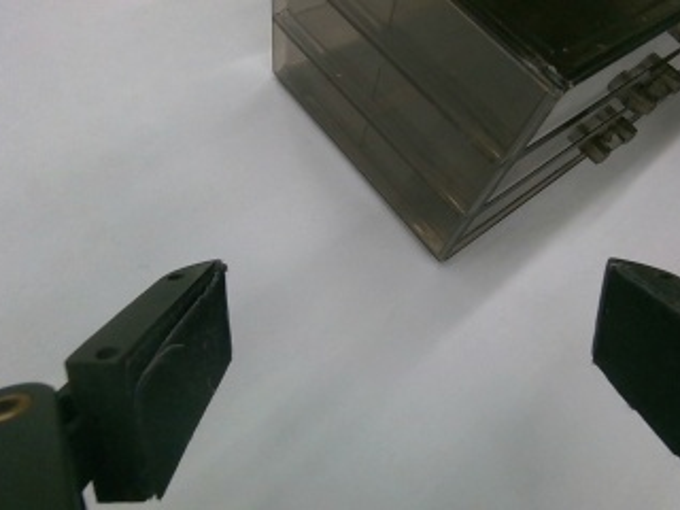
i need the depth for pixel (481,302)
Maybe 201 millimetres.
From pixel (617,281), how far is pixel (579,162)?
It comes to 184 millimetres.
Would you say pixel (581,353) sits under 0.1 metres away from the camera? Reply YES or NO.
NO.
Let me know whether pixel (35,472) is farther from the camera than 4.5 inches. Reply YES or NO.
NO.
